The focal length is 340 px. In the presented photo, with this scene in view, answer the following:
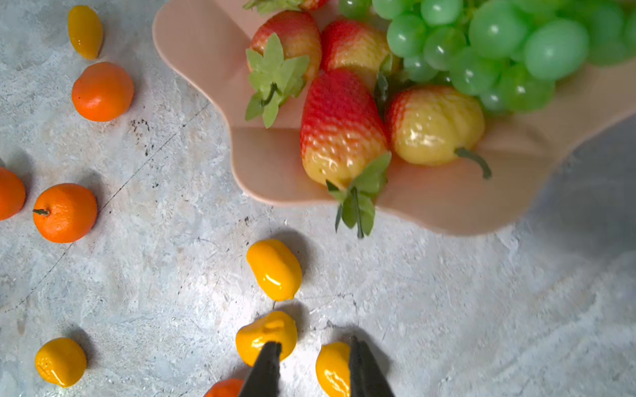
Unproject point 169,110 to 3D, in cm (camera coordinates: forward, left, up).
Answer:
(25.3, 11.4, 6.4)

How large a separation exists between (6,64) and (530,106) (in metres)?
0.425

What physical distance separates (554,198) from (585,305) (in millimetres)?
51

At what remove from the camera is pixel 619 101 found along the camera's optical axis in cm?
12.8

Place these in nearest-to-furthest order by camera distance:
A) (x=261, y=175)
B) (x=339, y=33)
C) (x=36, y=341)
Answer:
(x=261, y=175) → (x=339, y=33) → (x=36, y=341)

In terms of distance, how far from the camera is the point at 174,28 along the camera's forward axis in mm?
179

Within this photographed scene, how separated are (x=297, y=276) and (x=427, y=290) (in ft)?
0.245

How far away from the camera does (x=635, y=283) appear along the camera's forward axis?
0.576 ft

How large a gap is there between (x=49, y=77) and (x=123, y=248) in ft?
0.543

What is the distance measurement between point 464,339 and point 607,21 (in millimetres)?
153

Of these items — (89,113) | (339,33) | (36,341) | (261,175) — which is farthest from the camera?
(36,341)

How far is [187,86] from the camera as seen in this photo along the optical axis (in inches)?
9.80

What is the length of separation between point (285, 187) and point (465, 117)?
3.27 inches

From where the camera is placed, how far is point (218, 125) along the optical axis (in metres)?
0.241

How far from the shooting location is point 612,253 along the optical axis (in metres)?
0.178

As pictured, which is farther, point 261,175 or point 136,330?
point 136,330

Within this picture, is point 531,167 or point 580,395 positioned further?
point 580,395

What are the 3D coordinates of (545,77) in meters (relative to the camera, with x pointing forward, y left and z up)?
(0.115, -0.077, 0.039)

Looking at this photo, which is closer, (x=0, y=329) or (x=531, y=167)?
(x=531, y=167)

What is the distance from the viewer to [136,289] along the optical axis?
0.842 ft

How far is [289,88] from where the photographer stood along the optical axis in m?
0.171

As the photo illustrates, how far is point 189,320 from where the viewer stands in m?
0.243

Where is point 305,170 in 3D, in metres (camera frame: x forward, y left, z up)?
(0.160, 0.006, 0.013)
